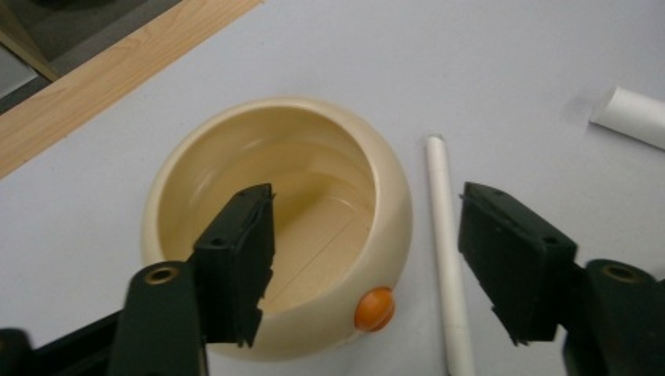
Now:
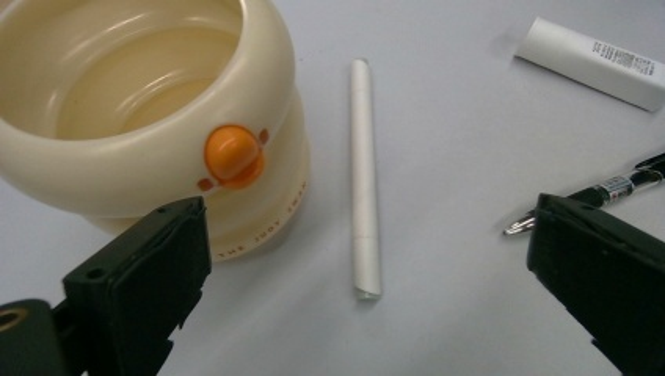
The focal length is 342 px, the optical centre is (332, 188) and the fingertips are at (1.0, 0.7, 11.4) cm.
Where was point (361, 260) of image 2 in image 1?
[455, 350]
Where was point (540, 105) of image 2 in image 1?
[621, 175]
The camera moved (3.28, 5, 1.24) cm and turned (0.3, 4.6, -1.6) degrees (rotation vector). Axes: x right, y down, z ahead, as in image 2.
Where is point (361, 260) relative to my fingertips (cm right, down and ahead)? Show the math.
In image 1: (455, 350)
Lens distortion: small
Without the rotation = (455, 350) rotated by (-0.3, -4.6, 1.6) degrees = (421, 351)
Shift in y = 351 − 260 = 91 px
Pixels from centre = 351 − 188 = 163 px
Depth = (focal length × move down − pixels from centre × move ahead) / shift = (342 × 5 − 163 × 1.24) / 91 = (1710 − 202.12) / 91 = 1507.88 / 91 = 16.6 cm
Right of the camera = (x − centre x) × depth / focal length = (361 − 332) × 16.6 / 342 = 1.4 cm
Down from the camera = (y − centre y) × depth / focal length = (260 − 188) × 16.6 / 342 = 3.5 cm
Offset = (right, down, depth) − fingertips = (1.4, 3.5, 16.6) − (1.0, 0.7, 11.4) = (0.4, 2.8, 5.2) cm
If I closed now, would that point be between the fingertips? no
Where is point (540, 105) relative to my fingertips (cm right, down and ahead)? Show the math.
In image 1: (621, 175)
Lens distortion: small
Without the rotation = (621, 175) rotated by (-0.3, -4.6, 1.6) degrees = (577, 185)
Shift in y = 185 − 105 = 80 px
Pixels from centre = 185 − 188 = -3 px
Depth = (focal length × move down − pixels from centre × move ahead) / shift = (342 × 5 − (-3) × 1.24) / 80 = (1710 − (-3.72)) / 80 = 1713.72 / 80 = 21.4 cm
Right of the camera = (x − centre x) × depth / focal length = (540 − 332) × 21.4 / 342 = 13.0 cm
Down from the camera = (y − centre y) × depth / focal length = (105 − 188) × 21.4 / 342 = -5.2 cm
Offset = (right, down, depth) − fingertips = (13.0, -5.2, 21.4) − (1.0, 0.7, 11.4) = (12.0, -5.9, 10.0) cm
If I closed now, would that point be between the fingertips? no
